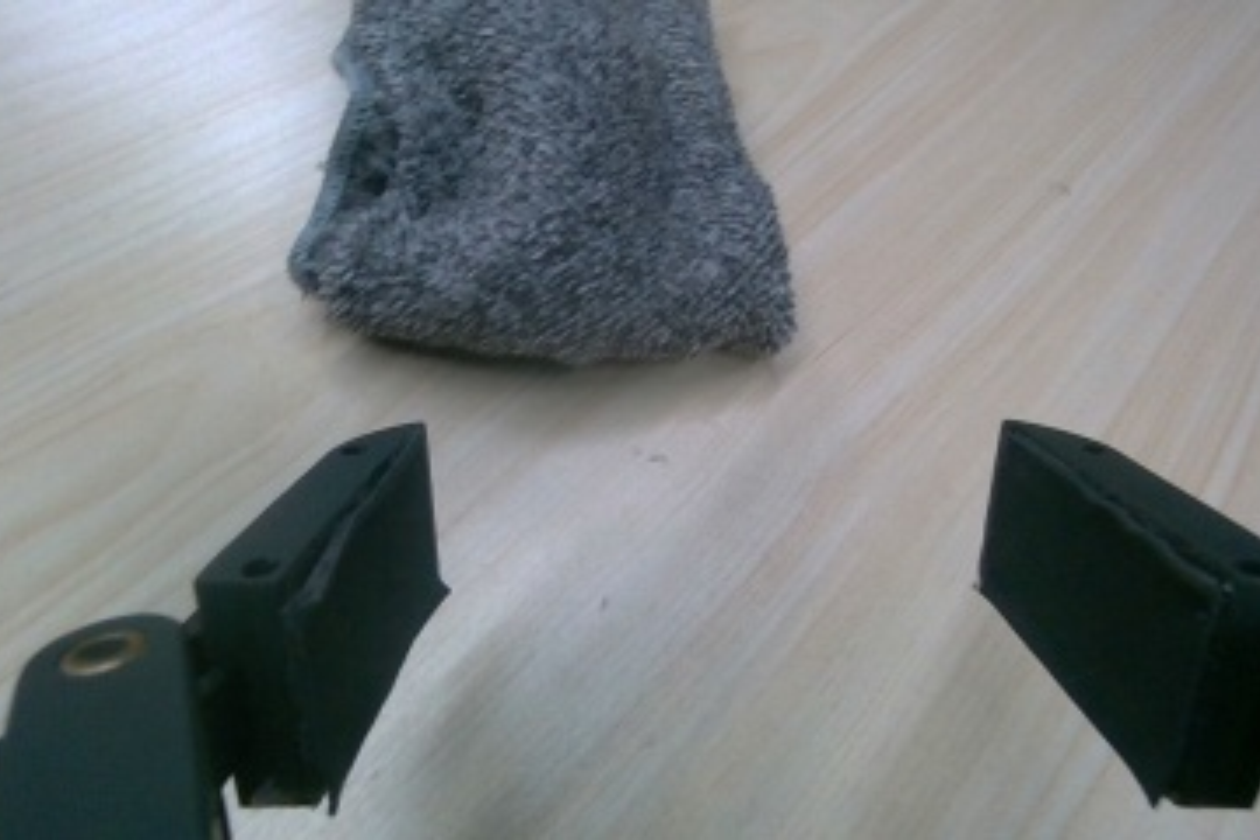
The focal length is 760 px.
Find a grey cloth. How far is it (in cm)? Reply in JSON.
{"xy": [547, 173], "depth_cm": 13.6}
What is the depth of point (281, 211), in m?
0.180
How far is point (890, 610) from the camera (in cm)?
14.2
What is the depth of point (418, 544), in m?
0.093
